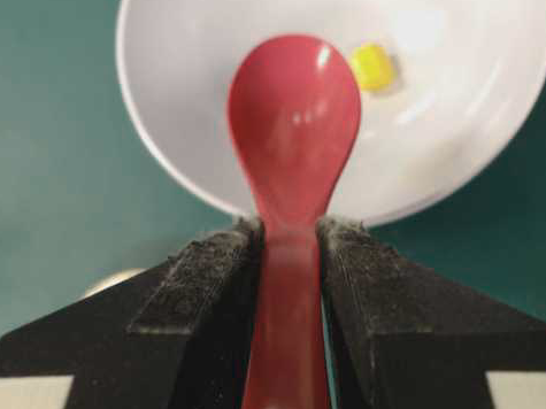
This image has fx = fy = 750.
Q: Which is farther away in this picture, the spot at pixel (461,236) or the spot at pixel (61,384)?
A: spot at pixel (461,236)
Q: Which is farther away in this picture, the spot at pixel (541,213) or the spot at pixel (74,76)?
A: spot at pixel (74,76)
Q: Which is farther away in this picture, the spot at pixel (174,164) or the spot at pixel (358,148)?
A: spot at pixel (358,148)
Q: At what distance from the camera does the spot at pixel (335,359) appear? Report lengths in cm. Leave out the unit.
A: 12.7
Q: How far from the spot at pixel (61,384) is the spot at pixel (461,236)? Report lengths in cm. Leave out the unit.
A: 24.1
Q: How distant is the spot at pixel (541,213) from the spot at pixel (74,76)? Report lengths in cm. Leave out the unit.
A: 21.8
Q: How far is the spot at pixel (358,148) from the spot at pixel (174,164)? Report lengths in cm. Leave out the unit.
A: 7.9
